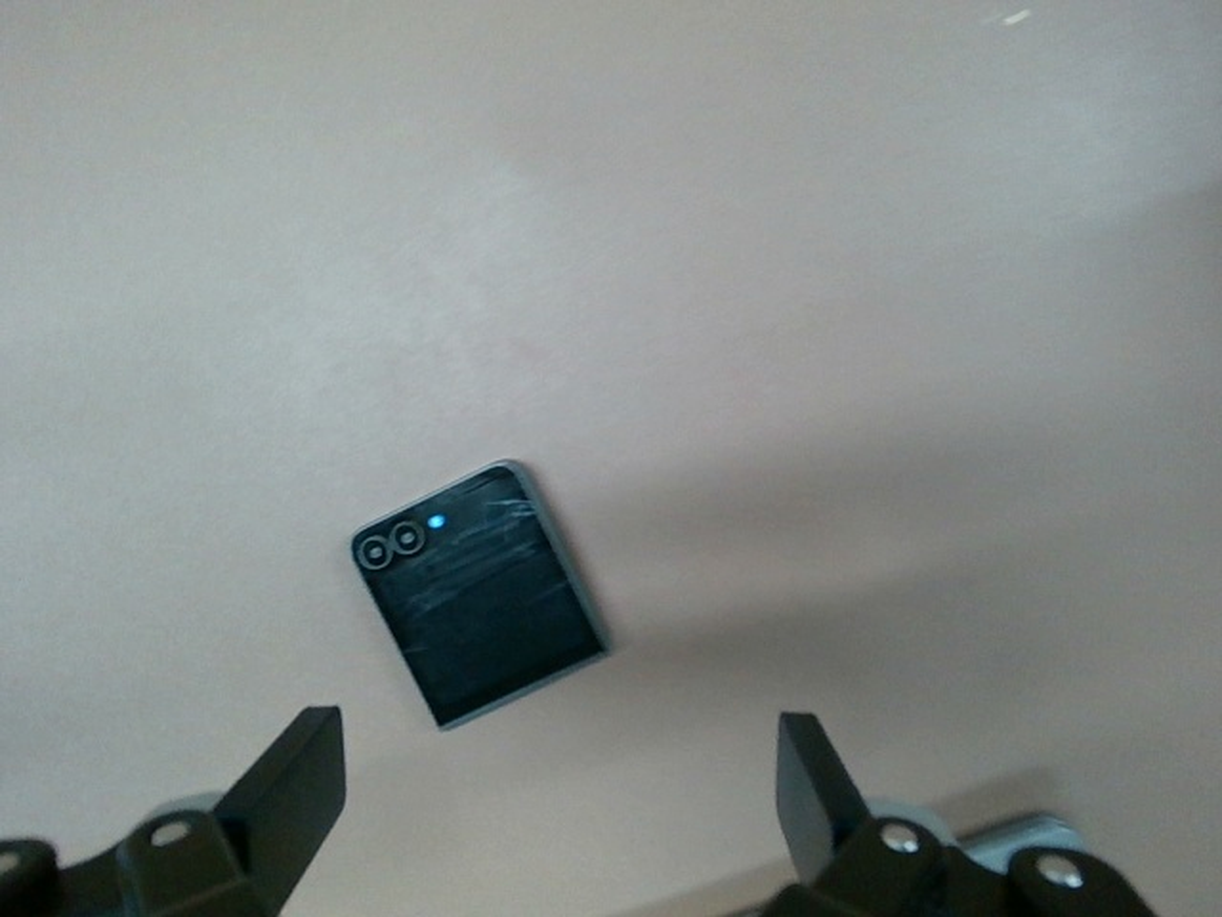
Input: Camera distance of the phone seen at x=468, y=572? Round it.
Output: 0.29 m from the camera.
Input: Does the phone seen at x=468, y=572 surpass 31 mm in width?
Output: Yes
